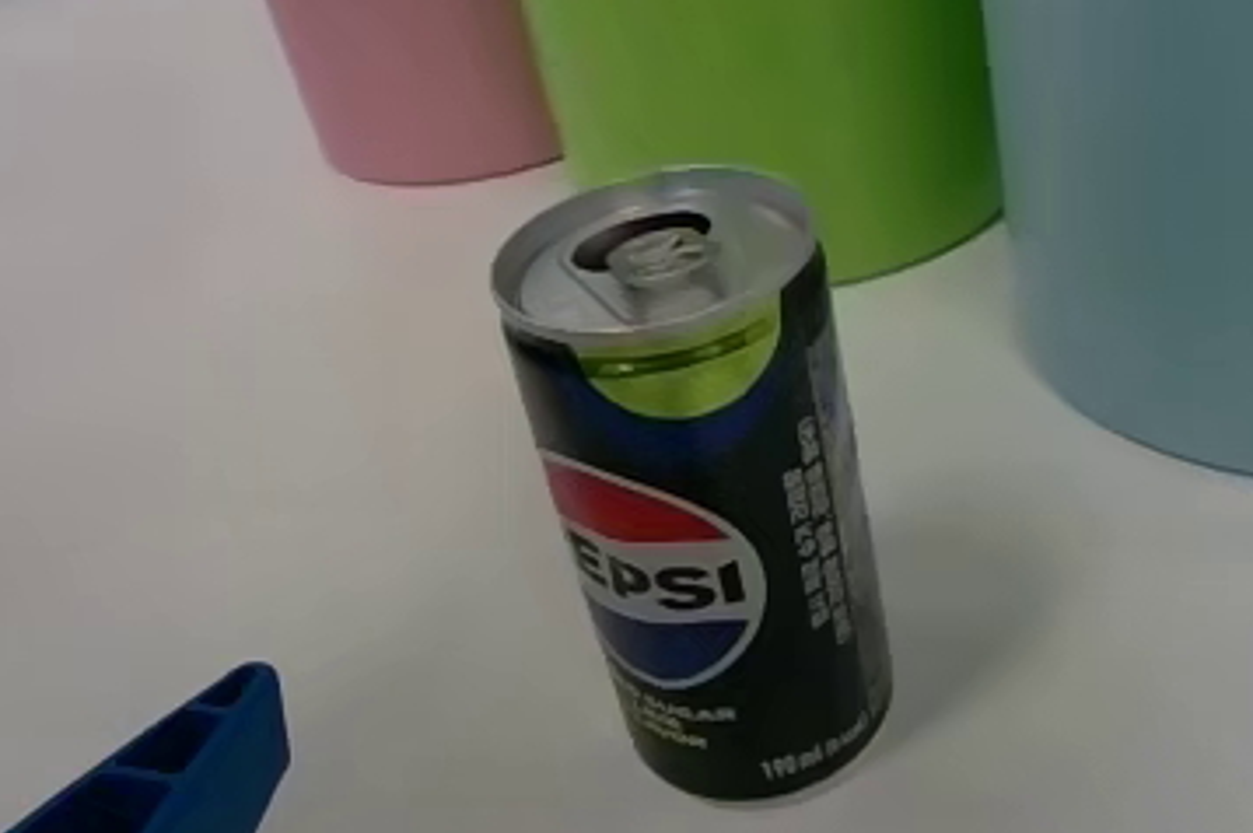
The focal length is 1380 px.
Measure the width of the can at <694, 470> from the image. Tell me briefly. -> Around 0.050 m, I'd say.
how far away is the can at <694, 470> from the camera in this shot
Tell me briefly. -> 0.208 m from the camera.
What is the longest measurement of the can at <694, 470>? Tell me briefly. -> Estimated 0.112 m.
